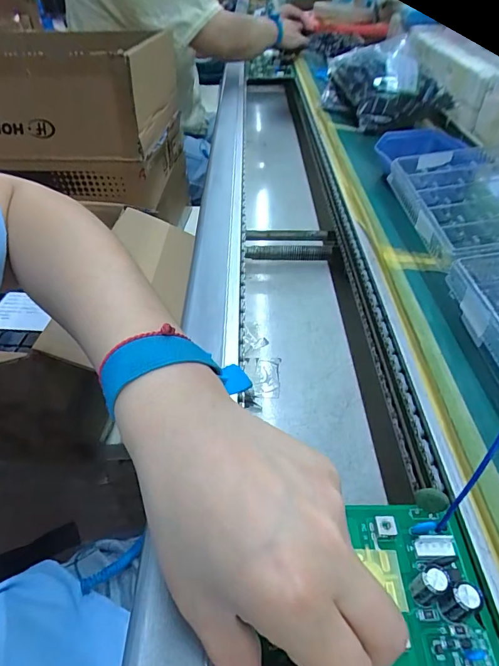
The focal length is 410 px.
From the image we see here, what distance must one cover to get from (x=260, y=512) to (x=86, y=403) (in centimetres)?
32.4

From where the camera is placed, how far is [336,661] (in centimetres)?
13.2

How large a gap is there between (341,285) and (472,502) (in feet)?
1.179

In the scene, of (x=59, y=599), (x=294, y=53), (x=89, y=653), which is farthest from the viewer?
(x=294, y=53)

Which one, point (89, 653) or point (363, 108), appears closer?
point (89, 653)

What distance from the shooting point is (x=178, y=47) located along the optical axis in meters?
0.909

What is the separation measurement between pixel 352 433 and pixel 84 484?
1.333 feet

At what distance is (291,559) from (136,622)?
98mm

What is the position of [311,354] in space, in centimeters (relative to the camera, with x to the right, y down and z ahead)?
(7.1, 2.4, 47.0)

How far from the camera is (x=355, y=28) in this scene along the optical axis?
123.1 centimetres

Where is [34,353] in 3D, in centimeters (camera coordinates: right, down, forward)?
(-19.0, 1.8, 36.1)

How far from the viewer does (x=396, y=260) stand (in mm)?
390

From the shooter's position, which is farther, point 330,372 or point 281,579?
point 330,372

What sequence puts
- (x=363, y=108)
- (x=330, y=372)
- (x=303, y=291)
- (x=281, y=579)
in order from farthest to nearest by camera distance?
1. (x=363, y=108)
2. (x=303, y=291)
3. (x=330, y=372)
4. (x=281, y=579)

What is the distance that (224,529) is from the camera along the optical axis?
0.139m

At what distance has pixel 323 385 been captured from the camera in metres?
0.434

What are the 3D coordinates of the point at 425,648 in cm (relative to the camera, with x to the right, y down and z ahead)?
(8.2, 14.6, 18.9)

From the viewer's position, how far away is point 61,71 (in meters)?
0.565

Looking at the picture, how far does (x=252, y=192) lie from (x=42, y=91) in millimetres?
614

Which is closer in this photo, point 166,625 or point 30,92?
point 166,625

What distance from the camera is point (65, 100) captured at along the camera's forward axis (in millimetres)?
586

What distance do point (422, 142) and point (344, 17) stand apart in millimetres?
1452

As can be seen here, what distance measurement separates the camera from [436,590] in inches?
7.36
